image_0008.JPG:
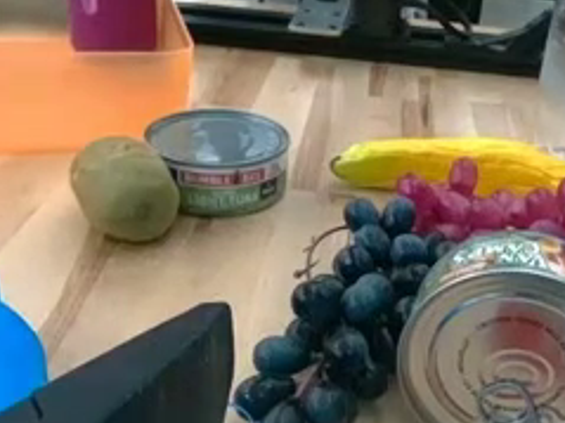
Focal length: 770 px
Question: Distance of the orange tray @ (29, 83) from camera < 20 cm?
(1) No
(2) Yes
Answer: (1)

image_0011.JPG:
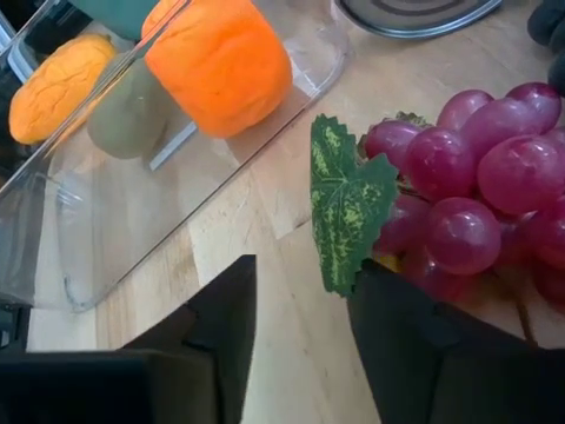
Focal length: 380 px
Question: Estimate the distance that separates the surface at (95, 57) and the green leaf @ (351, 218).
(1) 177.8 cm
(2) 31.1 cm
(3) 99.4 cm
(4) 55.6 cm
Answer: (2)

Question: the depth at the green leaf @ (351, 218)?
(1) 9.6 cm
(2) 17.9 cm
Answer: (1)

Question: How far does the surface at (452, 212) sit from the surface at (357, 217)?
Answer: 2.5 cm.

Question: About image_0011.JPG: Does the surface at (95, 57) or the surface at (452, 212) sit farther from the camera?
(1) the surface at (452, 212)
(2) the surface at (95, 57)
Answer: (2)

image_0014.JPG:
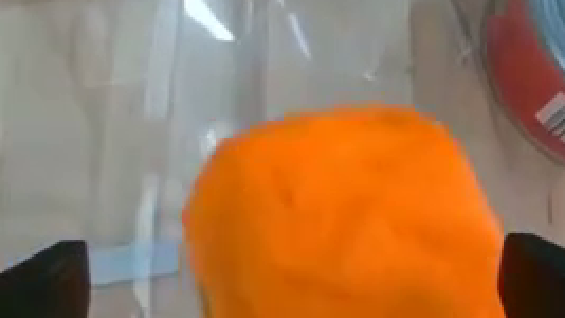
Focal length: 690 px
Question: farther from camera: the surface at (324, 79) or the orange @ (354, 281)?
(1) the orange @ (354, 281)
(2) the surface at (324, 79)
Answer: (2)

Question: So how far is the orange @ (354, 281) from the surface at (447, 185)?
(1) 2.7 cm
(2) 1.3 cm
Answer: (1)

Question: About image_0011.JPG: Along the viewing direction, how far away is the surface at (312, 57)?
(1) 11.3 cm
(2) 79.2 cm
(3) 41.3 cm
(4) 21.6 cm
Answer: (4)

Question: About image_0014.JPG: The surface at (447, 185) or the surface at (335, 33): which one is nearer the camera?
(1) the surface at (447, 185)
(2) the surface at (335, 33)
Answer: (1)

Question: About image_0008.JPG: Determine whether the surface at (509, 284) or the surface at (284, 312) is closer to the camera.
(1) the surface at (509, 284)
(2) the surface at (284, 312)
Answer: (1)

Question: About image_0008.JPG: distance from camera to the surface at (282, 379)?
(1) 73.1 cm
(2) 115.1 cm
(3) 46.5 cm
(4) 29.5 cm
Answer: (4)

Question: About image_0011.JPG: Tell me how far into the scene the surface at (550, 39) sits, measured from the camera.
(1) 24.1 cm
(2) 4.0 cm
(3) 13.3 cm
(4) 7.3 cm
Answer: (3)

